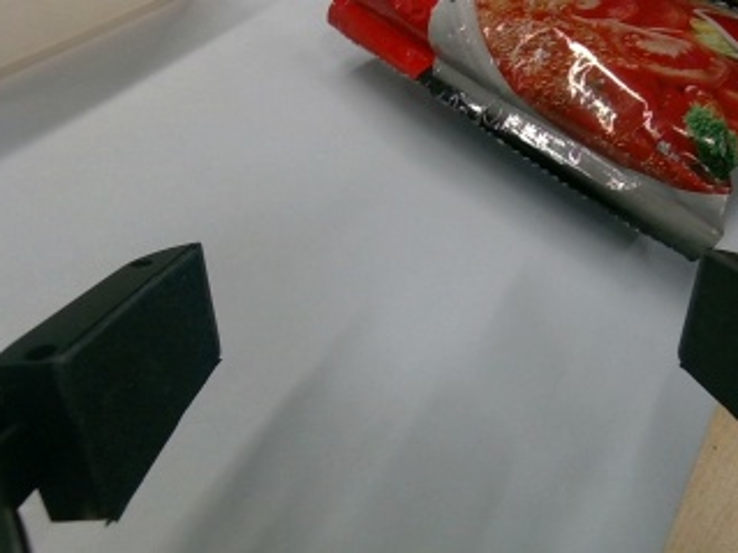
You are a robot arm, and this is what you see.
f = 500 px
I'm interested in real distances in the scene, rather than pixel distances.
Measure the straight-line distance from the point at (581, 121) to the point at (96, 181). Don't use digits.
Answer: Sixteen centimetres
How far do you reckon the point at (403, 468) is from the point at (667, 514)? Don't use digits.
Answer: Seven centimetres
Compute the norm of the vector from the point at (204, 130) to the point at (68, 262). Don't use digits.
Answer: Six centimetres
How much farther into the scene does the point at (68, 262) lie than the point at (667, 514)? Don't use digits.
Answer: Four centimetres
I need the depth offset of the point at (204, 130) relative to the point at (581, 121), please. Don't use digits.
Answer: Four centimetres
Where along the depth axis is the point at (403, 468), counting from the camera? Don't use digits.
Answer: Twelve centimetres
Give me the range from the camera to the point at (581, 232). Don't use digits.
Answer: Sixteen centimetres
